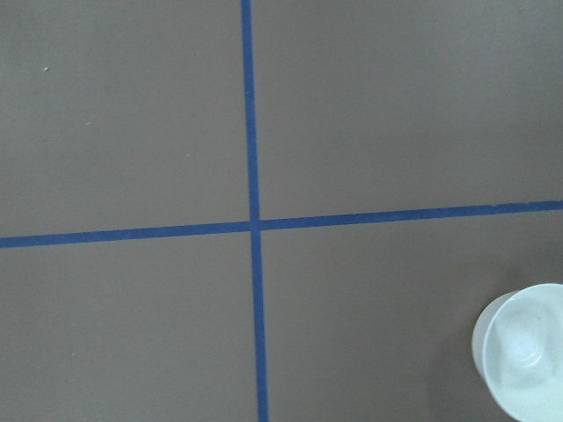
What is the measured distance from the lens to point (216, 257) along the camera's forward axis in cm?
39.3

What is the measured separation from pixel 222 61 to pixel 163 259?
0.204 m

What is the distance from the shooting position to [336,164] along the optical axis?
401mm

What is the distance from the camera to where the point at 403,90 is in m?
0.407

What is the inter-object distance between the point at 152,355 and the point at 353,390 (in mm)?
192

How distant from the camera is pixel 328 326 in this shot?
0.390m

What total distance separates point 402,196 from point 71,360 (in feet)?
1.157

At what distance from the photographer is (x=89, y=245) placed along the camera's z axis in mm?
391

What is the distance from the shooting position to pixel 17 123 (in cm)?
39.8

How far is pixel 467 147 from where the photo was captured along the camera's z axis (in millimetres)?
404

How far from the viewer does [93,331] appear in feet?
1.266

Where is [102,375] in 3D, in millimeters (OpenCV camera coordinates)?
(-168, 153, 383)

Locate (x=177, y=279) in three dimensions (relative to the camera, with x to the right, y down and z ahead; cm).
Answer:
(-10.0, 6.4, 39.0)

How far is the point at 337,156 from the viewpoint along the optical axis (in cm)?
40.1

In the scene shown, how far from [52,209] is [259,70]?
0.242 metres

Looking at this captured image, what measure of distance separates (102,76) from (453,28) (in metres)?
0.355

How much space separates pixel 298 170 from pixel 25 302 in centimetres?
28.9

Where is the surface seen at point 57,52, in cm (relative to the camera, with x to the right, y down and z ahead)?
(-22.2, -15.9, 40.3)
